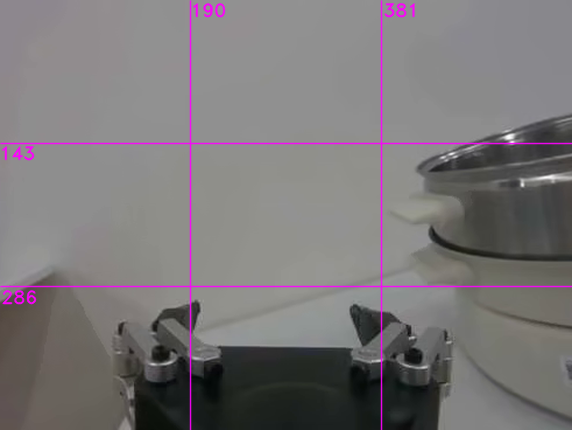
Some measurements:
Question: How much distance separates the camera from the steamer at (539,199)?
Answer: Measured from the camera, the steamer at (539,199) is 11.3 inches away.

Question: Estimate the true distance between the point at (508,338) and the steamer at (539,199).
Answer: Measured in 3D, the distance from the point at (508,338) to the steamer at (539,199) is 5.4 inches.

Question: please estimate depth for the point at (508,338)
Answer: From where the picture was taken, the point at (508,338) is about 13.8 inches away.

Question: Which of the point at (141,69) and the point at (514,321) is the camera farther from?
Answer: Ranking the point at (141,69) and the point at (514,321) by depth, the farther comes out as the point at (141,69).

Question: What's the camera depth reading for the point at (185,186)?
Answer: The distance between the camera and the point at (185,186) comes out to 27.2 inches.

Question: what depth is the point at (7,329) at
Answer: In camera coordinates, the point at (7,329) has a depth of 28.7 inches.

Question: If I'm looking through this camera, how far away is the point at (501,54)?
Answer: From the look of it, the point at (501,54) is 25.9 inches from the camera.

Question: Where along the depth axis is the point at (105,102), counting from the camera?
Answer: From where the picture was taken, the point at (105,102) is about 26.2 inches away.

